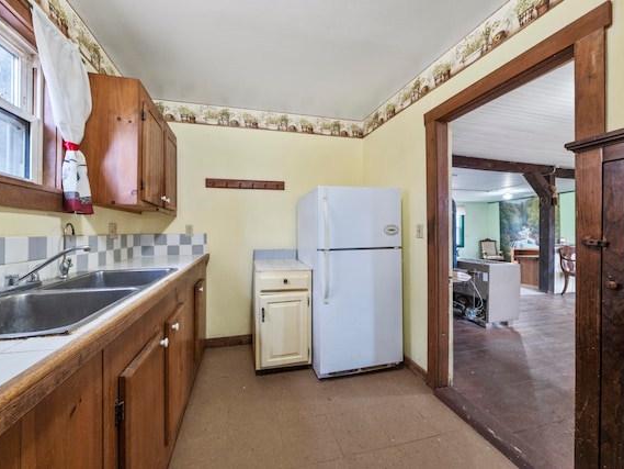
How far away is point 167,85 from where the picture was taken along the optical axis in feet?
6.99

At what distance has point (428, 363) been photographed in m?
1.94

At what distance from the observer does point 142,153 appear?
1533 mm

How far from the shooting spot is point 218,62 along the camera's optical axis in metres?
1.86

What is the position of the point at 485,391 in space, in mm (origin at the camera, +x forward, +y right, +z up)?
(1895, 1206, -1100)

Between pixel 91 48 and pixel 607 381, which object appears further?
pixel 91 48

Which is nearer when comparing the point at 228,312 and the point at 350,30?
the point at 350,30

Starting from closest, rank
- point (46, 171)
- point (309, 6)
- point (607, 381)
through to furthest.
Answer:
point (607, 381) < point (46, 171) < point (309, 6)

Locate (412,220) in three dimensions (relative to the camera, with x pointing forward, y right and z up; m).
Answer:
(2.13, 0.79, 0.11)

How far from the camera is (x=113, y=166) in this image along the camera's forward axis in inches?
57.4

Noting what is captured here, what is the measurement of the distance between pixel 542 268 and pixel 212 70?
613 cm

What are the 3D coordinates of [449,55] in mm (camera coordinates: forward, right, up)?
(1807, 914, 1204)

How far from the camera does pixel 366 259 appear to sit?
2036mm

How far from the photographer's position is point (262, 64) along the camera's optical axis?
74.8 inches

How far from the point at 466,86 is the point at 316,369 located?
2211mm

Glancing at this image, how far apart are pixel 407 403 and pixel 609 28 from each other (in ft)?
6.85

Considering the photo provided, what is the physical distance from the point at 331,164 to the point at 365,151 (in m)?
0.41

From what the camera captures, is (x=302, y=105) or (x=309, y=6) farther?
(x=302, y=105)

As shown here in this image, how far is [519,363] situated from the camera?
7.63ft

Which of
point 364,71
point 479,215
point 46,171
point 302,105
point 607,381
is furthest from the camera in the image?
point 479,215

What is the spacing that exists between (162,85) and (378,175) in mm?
2088

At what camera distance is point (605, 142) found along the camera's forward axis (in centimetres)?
93

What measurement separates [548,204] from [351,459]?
16.8 feet
